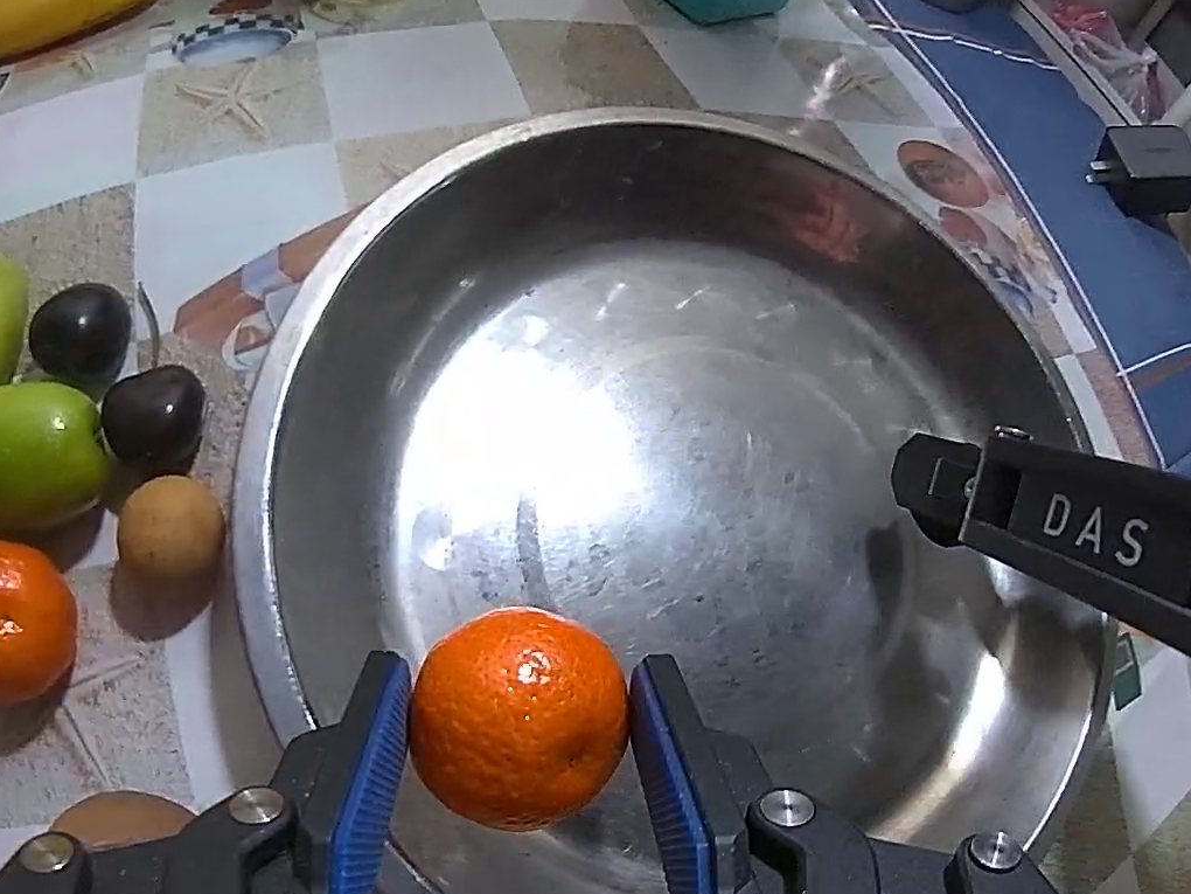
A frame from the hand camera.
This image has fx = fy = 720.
What depth does the camera see the orange located at <522, 700> at, in mm? Format: JSON
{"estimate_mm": 107}
How far is the small tan round fruit located at <172, 532> from me, looking through this camera, in mm? Format: JSON
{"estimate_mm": 142}
How far from the orange located at <522, 700> is the small tan round fruit located at <172, 532>, in mm? Format: JSON
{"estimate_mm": 85}
Measure the width of the orange located at <522, 700> from the image. (in mm) Format: JSON
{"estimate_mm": 36}
